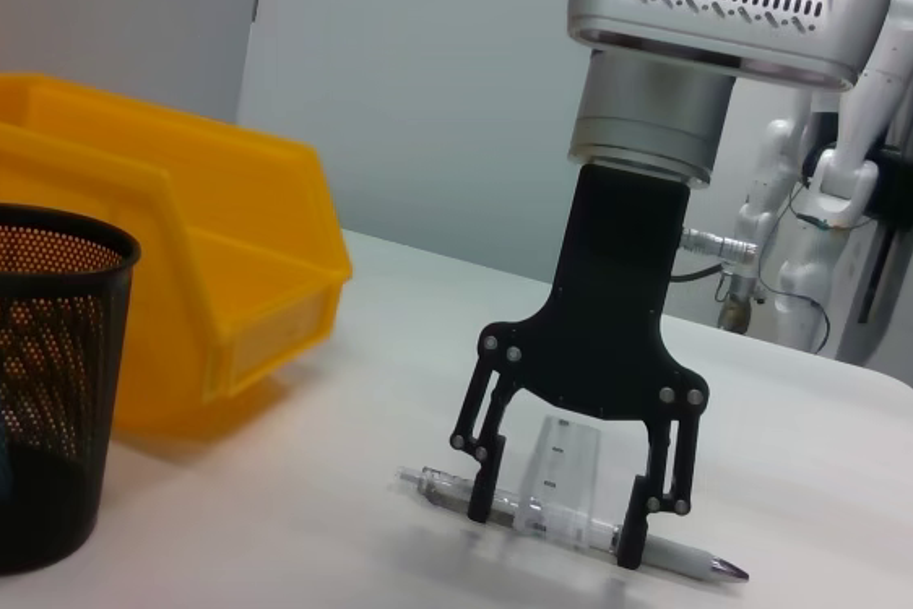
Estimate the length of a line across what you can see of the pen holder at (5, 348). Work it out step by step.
True span: about 12.9 cm
Edges: (13, 207), (13, 572)
Apparent span = 572 - 207 = 365 px
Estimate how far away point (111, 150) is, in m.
0.554
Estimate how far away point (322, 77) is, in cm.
90.2
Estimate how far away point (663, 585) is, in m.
0.401
